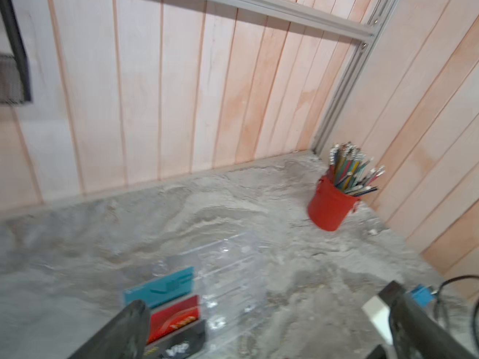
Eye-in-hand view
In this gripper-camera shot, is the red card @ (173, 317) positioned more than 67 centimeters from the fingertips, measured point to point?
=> No.
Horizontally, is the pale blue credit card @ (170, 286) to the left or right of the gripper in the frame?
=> left
